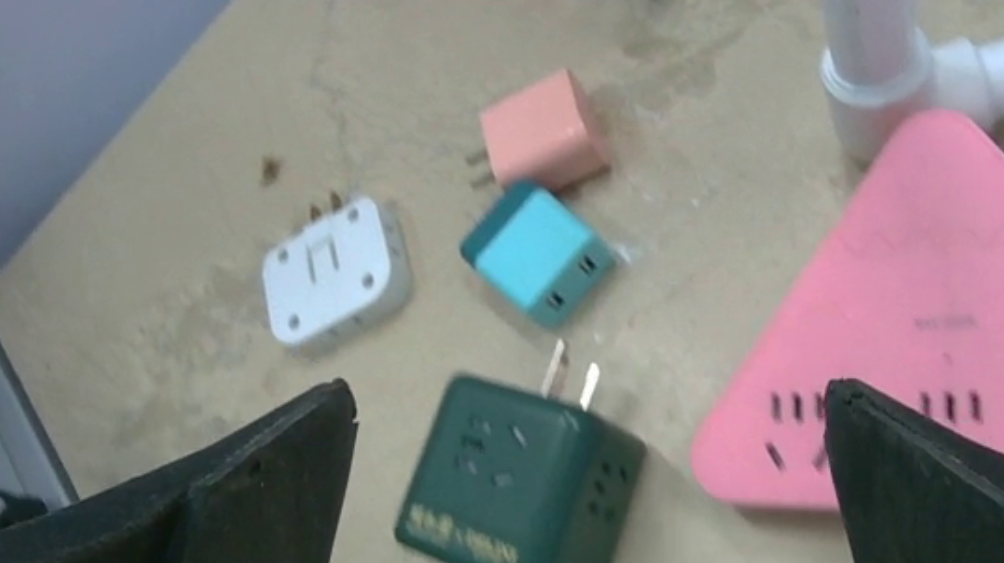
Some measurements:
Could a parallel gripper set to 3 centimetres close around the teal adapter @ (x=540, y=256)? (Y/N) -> N
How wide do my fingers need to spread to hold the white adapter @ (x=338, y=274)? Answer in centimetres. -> about 7.0 centimetres
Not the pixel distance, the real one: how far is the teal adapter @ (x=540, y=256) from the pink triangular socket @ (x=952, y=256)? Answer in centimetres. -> about 14.7 centimetres
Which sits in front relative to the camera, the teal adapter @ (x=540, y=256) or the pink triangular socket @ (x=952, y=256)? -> the pink triangular socket
